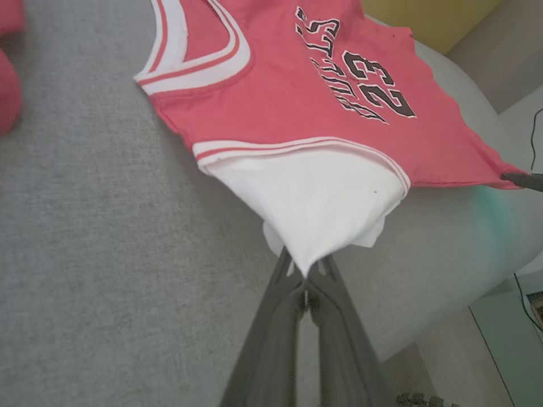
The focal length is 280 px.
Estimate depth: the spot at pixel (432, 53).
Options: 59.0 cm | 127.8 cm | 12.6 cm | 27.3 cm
59.0 cm
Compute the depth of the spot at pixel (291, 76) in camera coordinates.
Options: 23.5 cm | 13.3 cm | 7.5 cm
23.5 cm
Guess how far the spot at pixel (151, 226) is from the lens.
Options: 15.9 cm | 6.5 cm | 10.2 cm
15.9 cm
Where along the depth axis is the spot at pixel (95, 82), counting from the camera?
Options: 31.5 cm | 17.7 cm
17.7 cm
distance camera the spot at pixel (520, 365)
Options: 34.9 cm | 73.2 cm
73.2 cm
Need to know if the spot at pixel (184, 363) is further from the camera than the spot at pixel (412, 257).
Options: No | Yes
No
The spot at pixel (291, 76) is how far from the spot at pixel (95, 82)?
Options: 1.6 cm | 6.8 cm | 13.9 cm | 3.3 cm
13.9 cm
